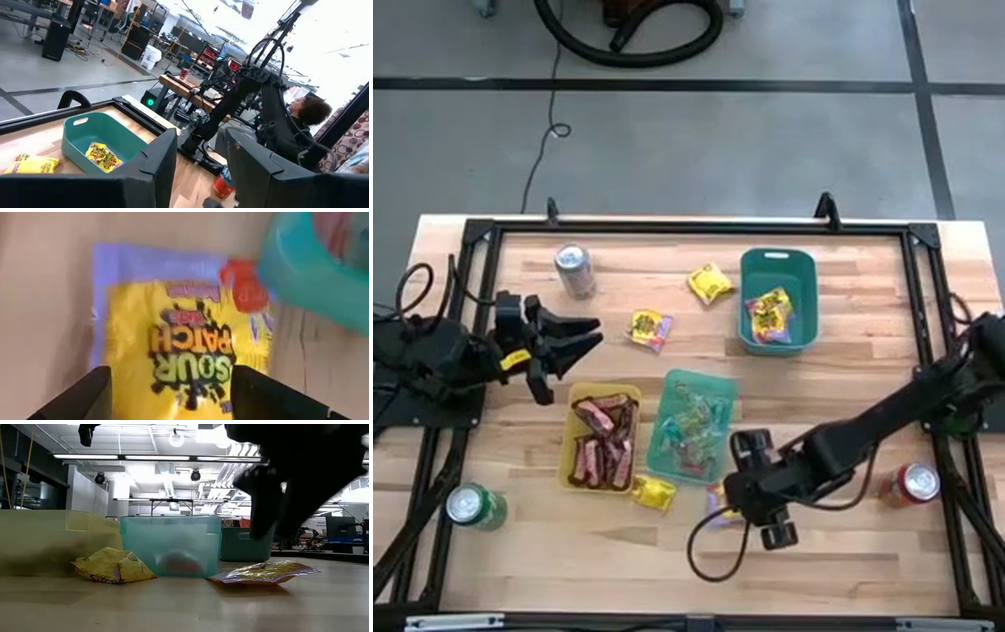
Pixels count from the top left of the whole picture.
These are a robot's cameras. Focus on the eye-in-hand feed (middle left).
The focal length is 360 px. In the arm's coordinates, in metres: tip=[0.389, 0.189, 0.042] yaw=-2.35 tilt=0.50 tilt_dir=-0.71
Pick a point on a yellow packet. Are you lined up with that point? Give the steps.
Yellow packet: at (186, 376)
Spot straight below the gripper: (172, 378)
Gap right in the picture ≈ 0.005 m
Gap up in the picture ≈ 0.001 m
Picture right, in the arm's axes = (cos(yaw), sin(yaw)) = (cos(-2.35), sin(-2.35)) = (-0.703, -0.711)
Picture up, in the arm's axes = (-sin(yaw), cos(yaw)) = (0.711, -0.703)
Move = gap right × picture right + gap up × picture up = 0.005 × (-0.703, -0.711) + 0.001 × (0.711, -0.703) = (-0.003, -0.004) m
Goal = tip + move = (0.389, 0.189) + (-0.003, -0.004) = (0.386, 0.185) m
Distance to move = √((-0.003)² + (-0.004)²) = 0.005 m
Lined up (within 0.02 m)? 0.005 < 0.02, so yes
